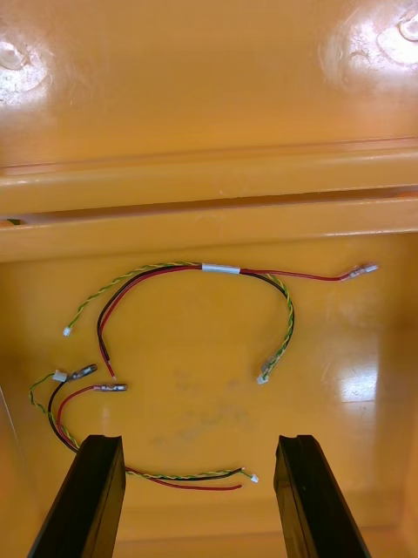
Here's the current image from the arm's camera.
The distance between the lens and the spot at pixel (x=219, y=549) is 28.7 cm.
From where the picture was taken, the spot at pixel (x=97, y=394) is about 24.0 cm away.
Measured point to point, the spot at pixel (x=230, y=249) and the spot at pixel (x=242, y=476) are 18.4 cm apart.
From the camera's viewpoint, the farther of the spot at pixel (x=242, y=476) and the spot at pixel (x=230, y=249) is the spot at pixel (x=242, y=476).
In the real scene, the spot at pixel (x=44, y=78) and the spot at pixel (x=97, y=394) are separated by 19.6 cm, point to point.
